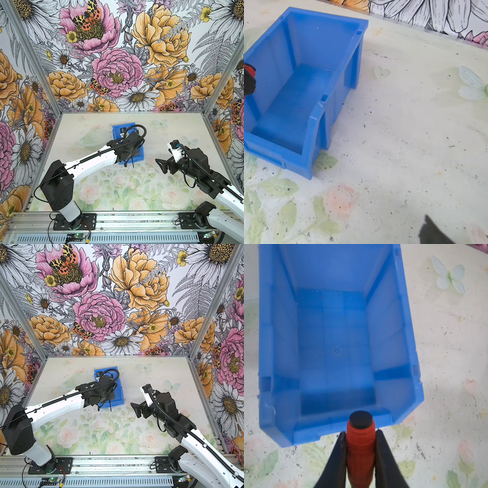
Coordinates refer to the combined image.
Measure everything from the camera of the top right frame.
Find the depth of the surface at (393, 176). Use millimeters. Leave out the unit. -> 332
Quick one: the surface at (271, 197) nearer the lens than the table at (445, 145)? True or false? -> True.
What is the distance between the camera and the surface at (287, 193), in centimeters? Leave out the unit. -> 29.4
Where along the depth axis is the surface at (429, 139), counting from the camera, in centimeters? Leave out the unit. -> 37.4
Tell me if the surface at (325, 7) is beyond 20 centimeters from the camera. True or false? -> True.
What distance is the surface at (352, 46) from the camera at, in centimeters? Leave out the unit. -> 31.4
